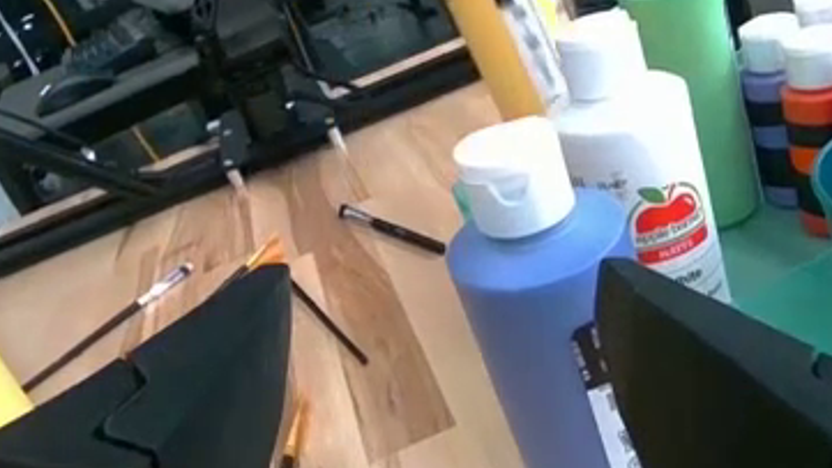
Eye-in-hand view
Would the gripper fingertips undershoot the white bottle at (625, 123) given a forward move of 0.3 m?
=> no
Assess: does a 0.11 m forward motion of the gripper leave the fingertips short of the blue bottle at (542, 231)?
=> no
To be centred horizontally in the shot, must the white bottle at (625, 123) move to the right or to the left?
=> left
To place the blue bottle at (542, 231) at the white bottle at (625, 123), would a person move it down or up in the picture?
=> up
